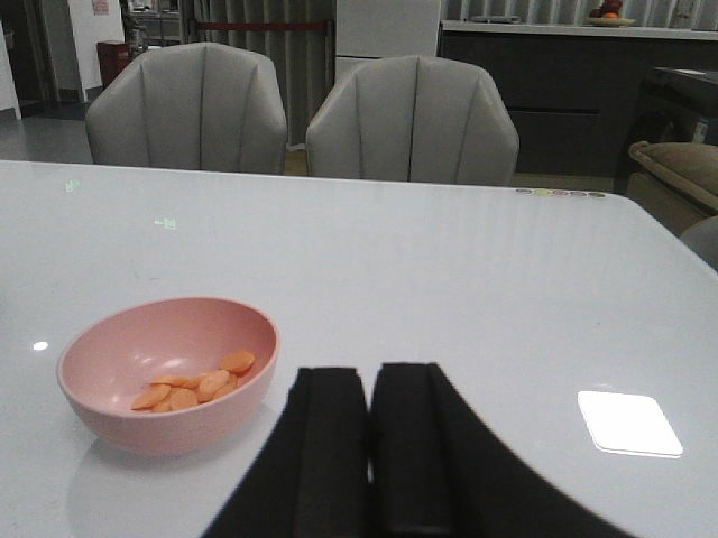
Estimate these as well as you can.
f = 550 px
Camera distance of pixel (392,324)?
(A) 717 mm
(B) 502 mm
B
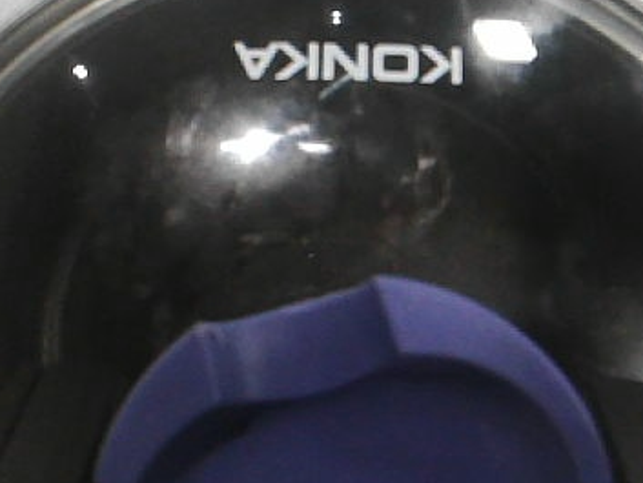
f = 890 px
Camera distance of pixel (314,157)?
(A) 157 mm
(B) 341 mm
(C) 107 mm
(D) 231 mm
A
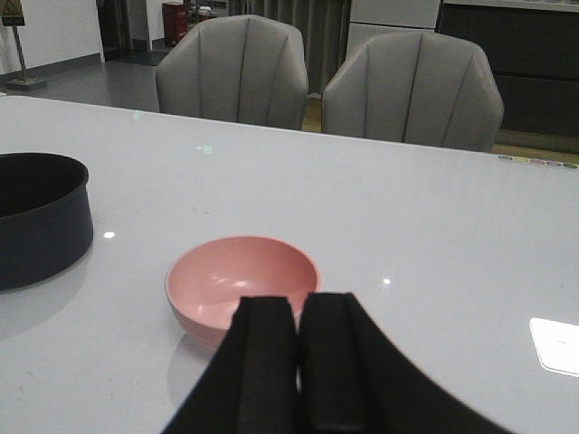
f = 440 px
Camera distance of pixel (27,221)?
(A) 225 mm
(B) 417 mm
B
